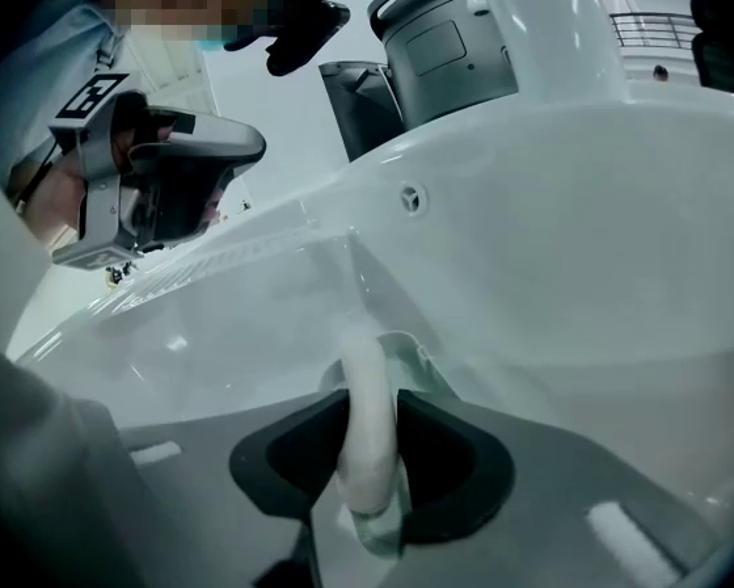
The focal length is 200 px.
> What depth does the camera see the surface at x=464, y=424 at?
Roughly 6.2 cm.
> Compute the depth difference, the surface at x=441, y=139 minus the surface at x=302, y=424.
Roughly 7.3 cm.
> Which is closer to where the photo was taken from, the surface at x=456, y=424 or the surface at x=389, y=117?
The surface at x=456, y=424.
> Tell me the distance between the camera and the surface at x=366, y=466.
Roughly 7.8 cm.
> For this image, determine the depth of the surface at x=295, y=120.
Roughly 32.6 cm.
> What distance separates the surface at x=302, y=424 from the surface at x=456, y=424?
Roughly 5.9 cm.
